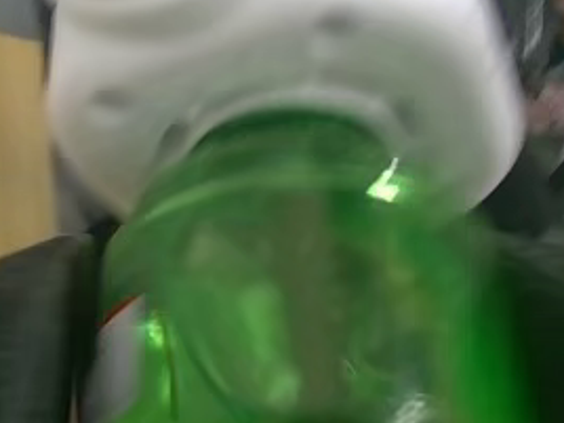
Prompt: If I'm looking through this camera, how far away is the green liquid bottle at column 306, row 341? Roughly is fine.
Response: ~7 centimeters

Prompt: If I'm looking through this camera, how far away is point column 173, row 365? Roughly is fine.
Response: ~8 centimeters

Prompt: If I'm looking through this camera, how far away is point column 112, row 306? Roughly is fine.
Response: ~8 centimeters

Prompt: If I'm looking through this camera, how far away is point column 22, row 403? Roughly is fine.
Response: ~6 centimeters

